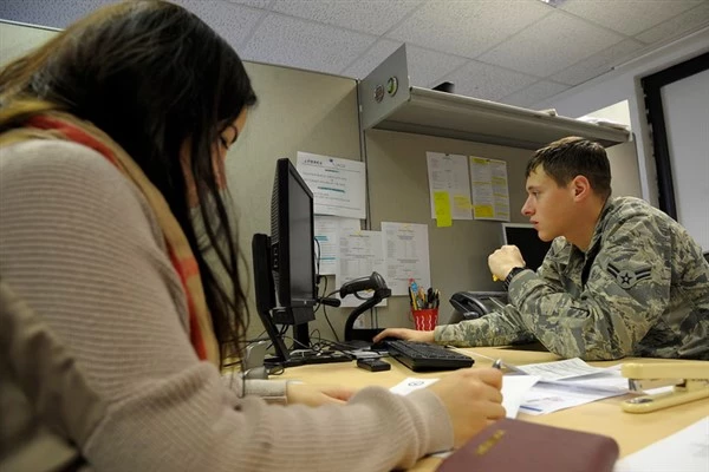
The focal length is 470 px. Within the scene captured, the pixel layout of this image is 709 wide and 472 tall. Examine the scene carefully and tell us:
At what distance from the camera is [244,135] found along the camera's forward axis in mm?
1431

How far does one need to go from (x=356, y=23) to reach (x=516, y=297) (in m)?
2.03

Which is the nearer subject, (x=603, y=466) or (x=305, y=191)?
(x=603, y=466)

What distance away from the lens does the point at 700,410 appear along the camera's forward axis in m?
0.59

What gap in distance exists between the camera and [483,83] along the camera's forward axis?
351 centimetres

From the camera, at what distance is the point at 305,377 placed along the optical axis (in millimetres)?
978

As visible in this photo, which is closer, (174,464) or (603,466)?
(174,464)

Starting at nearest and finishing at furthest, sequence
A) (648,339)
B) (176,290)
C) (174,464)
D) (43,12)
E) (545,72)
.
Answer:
(174,464), (176,290), (648,339), (43,12), (545,72)

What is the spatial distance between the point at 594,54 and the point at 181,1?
104 inches

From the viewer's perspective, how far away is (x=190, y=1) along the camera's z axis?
2377mm

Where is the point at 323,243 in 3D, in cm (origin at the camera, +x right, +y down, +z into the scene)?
(-10, 3, 154)

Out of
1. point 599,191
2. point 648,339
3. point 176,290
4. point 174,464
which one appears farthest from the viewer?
point 599,191

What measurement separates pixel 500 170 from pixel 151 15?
167cm

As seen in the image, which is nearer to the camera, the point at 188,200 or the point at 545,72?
the point at 188,200

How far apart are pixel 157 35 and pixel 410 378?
2.24 ft

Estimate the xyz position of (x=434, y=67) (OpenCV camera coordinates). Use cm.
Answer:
(55, -116, 325)

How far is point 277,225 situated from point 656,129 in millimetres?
3216

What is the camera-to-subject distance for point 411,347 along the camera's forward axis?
1.05 meters

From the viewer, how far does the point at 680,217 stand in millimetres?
3150

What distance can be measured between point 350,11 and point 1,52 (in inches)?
67.9

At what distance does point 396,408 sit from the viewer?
431 mm

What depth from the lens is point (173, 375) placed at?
317mm

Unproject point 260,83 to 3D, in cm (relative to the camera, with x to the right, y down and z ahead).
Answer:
(-30, -50, 152)
